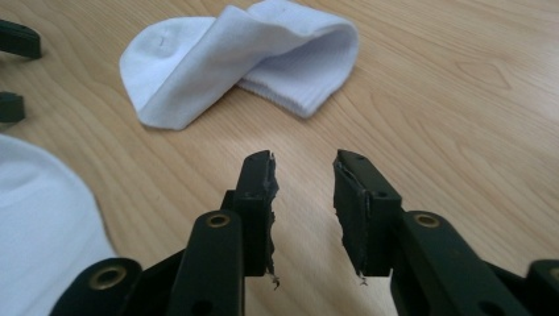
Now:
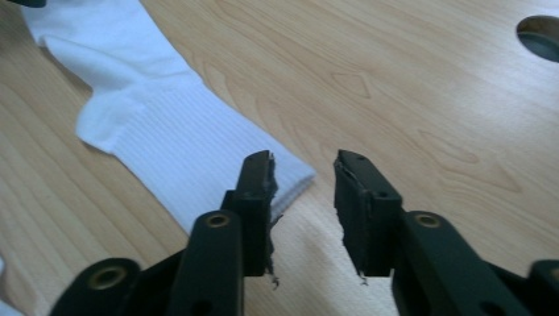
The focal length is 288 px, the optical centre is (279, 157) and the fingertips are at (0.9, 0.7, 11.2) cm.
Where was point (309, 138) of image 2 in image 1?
[441, 137]
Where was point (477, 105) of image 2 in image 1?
out of view
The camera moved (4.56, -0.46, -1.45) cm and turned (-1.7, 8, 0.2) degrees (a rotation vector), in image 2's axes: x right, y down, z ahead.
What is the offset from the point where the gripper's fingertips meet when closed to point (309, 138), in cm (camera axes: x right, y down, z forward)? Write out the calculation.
Match in image 1: (441, 137)
Lens distortion: small
Without the rotation = (441, 137) rotated by (1.7, -8, -0.2) degrees = (392, 129)
Parallax in x = 392 − 309 = 83 px
Pixels from centre = 392 − 279 = 113 px
Depth = (focal length × move right − pixels from centre × move ahead) / parallax = (288 × 4.56 − 113 × (-1.45)) / 83 = (1313.28 − (-163.85)) / 83 = 1477.13 / 83 = 17.8 cm
Right of the camera = (x − centre x) × depth / focal length = (309 − 279) × 17.8 / 288 = 1.9 cm
Down from the camera = (y − centre y) × depth / focal length = (138 − 157) × 17.8 / 288 = -1.2 cm
Offset = (right, down, depth) − fingertips = (1.9, -1.2, 17.8) − (0.9, 0.7, 11.2) = (1.0, -1.9, 6.6) cm
Between the fingers? no
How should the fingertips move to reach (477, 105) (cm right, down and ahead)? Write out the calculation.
Match in image 1: out of view, so can't triangulate
Estimated depth ≈ 18.3 cm
Right of the camera ≈ 12.8 cm
Down from the camera ≈ -3.3 cm
Offset = (right, down, depth) − fingertips = (12.8, -3.3, 18.3) − (0.9, 0.7, 11.2) = (11.9, -4.0, 7.1) cm
Between the fingers? no
